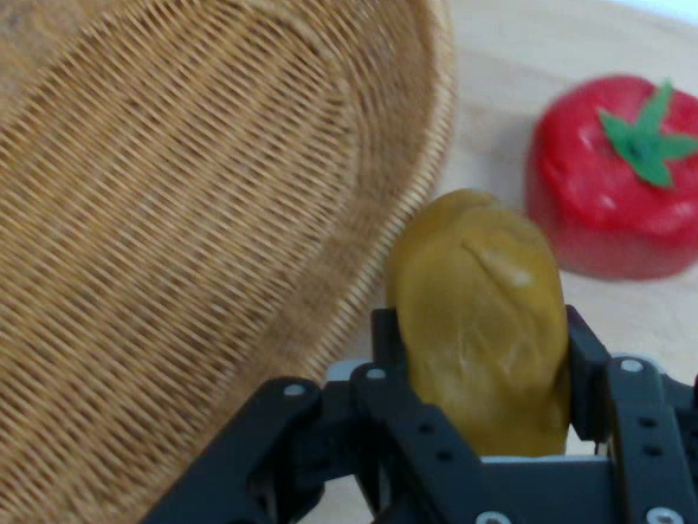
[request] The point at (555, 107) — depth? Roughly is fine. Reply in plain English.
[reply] The camera is 11 in from the point at (555, 107).
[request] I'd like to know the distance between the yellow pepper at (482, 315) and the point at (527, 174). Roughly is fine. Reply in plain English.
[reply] My estimate is 5 in.
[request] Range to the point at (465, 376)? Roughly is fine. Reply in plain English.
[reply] About 6 in from the camera.
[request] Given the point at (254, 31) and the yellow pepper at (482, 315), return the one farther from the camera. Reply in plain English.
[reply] That's the point at (254, 31).
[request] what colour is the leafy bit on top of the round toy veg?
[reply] bright green
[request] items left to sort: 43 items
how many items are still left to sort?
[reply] there are 43 items left to sort.
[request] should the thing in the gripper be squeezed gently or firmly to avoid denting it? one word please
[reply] gently
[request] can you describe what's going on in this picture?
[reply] a black gripper is holding a shiny mustard-yellow object that looks like a fake vegetable, right beside a woven basket. a red tomato-like object with a green leafy top sits on a pale wooden surface nearby.
